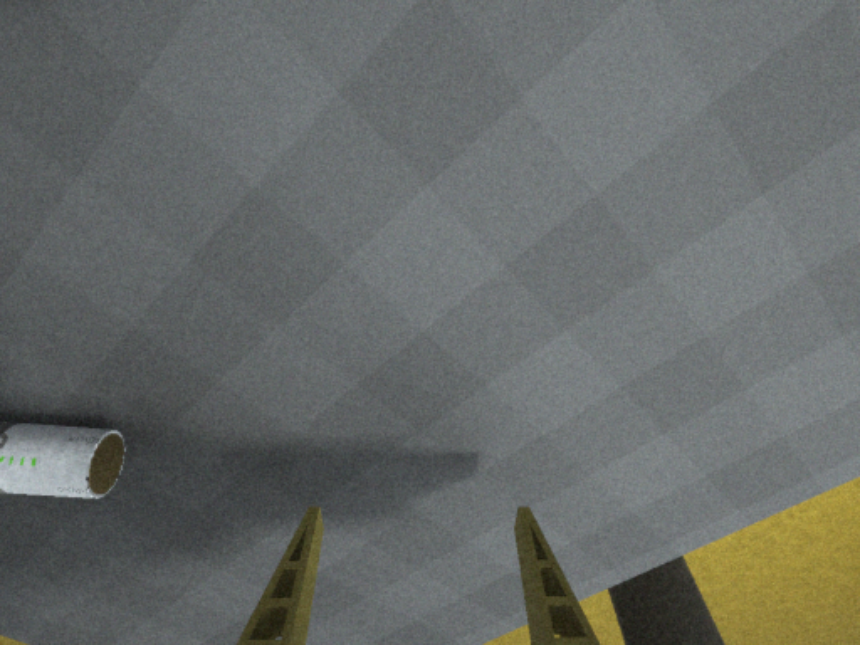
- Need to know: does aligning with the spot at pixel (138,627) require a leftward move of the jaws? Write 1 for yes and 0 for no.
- 1
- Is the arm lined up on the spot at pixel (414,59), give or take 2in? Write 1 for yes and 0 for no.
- 0
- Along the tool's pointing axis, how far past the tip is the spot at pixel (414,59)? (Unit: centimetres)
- 2.4cm.
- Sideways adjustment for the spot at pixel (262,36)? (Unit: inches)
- That's 1.1in to the left.
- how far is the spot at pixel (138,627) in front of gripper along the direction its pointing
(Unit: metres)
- About 0.016m along the axis.
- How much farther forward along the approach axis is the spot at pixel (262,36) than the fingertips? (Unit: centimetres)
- Estimated 2.4cm.
